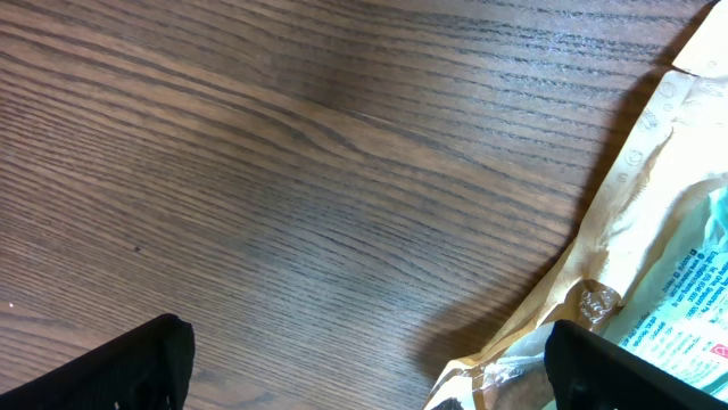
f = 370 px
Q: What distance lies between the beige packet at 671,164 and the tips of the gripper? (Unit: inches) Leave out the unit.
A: 4.8
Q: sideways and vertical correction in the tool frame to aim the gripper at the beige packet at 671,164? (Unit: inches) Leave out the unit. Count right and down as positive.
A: 4.2, -1.2
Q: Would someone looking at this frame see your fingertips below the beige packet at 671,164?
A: yes
